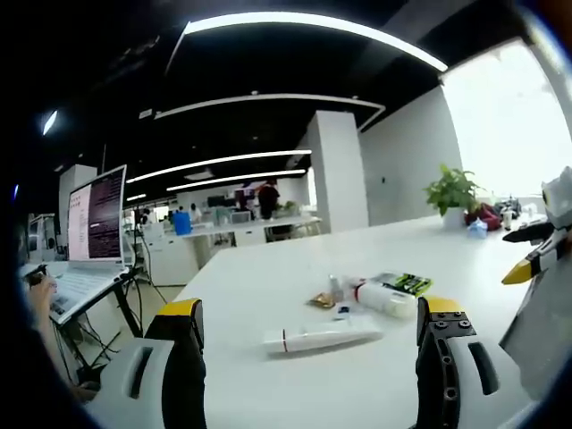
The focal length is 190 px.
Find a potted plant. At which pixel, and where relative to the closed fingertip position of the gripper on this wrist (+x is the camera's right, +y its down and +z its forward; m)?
[451, 192], offset (0.783, -0.200, 0.656)

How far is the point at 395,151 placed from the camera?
9.301 feet

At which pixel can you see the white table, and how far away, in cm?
[268, 268], 67.8 cm

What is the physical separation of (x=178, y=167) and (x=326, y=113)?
12.466 ft

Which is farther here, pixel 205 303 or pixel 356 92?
pixel 356 92

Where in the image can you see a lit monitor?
(96, 214)

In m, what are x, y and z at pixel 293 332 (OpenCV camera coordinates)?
(-0.018, 0.177, 0.264)

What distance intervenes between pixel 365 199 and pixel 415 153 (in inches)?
45.63

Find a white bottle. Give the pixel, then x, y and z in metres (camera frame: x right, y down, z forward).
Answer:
(386,298), at (0.150, 0.144, 0.306)

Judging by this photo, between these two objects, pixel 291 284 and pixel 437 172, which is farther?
pixel 437 172

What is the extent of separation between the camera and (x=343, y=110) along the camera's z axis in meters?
2.974

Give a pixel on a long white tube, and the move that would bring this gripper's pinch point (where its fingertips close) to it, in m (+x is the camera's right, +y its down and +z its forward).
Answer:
(321, 335), offset (0.027, 0.126, 0.128)

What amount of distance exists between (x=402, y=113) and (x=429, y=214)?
1.689 meters

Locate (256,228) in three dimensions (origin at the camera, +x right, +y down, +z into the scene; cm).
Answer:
(-63.0, 10.0, 242.3)

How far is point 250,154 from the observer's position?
4361mm

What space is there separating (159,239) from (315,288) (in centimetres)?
266.0

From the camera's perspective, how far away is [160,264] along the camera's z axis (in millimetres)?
2094

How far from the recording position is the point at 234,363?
212 mm

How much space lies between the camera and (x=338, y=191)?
2943 millimetres

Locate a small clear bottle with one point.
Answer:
(337,287)

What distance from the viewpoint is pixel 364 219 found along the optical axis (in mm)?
3108

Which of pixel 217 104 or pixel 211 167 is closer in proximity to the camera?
pixel 217 104

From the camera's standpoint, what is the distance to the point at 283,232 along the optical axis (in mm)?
3487
